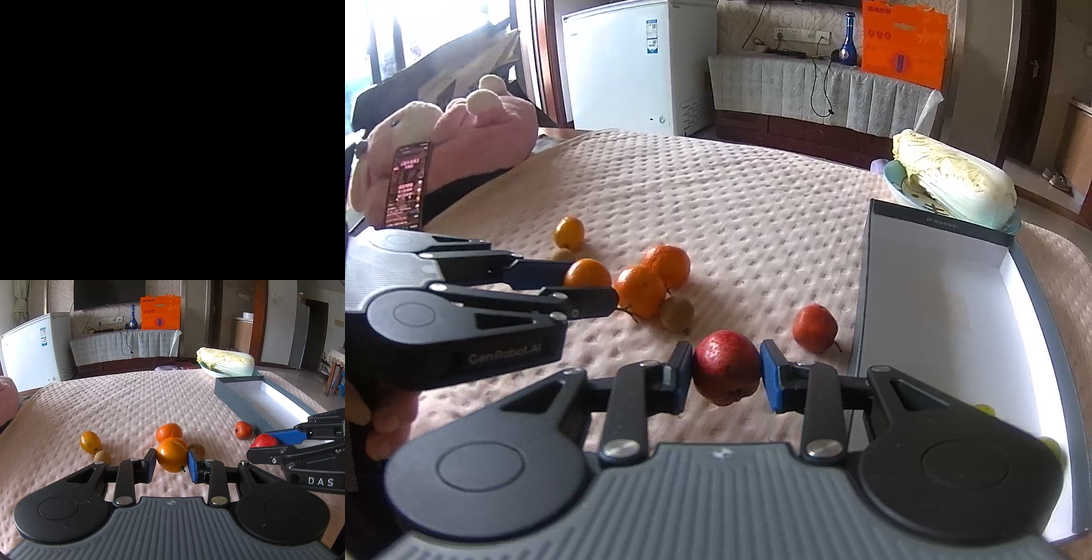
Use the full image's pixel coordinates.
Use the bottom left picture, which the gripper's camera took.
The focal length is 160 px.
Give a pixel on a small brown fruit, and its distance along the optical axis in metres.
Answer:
[102,457], 0.197 metres

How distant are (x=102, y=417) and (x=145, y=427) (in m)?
0.095

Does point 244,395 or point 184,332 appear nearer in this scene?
point 244,395

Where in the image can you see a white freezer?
(34, 349)

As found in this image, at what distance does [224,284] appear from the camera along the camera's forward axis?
2.446 m

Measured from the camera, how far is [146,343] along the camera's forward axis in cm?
157.1

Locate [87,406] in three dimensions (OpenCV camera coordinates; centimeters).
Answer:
(-19.4, -1.9, 33.3)

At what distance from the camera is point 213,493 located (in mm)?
65

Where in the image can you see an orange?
(172,456)

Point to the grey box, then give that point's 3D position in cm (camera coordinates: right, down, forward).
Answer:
(243, 403), at (13.6, -2.1, 28.5)

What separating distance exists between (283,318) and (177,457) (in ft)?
10.397

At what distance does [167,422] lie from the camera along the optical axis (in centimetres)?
29.4

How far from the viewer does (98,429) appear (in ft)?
0.887

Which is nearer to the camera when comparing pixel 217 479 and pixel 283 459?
pixel 217 479

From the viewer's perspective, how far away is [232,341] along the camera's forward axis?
10.419ft

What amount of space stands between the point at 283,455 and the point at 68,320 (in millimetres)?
2216

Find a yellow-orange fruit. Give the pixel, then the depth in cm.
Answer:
(89,441), 21.1 cm

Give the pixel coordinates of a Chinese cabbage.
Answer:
(226, 362)

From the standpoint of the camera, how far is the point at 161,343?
5.256ft

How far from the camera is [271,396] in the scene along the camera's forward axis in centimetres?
39.2

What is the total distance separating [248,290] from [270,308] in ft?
4.384

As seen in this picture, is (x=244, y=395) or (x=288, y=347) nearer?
(x=244, y=395)

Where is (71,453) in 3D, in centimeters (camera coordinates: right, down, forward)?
(-16.0, 6.2, 21.6)
